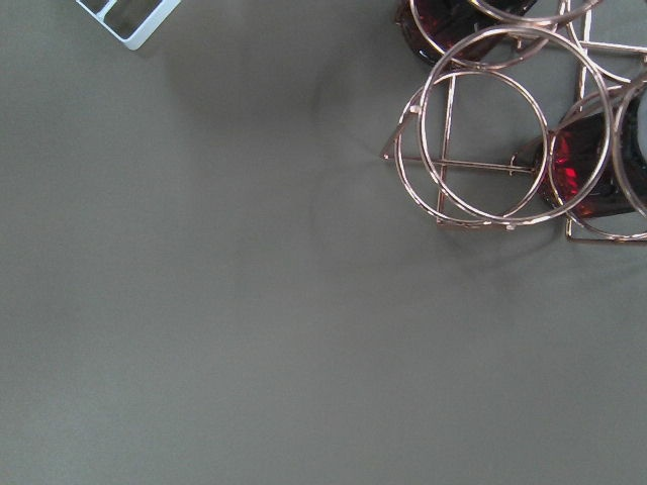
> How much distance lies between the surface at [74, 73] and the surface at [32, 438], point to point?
It comes to 10.0 in.
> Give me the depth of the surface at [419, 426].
12.8 in.
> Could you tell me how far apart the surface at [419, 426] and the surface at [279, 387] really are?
Approximately 4.0 in.
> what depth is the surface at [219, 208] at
Depth: 12.6 in.
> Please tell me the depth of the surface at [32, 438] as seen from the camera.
Approximately 12.8 in.
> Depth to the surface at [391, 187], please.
I'd say 12.6 in.
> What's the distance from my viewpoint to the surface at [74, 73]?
About 12.6 in.
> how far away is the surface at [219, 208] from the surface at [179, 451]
Estimated: 6.7 in.
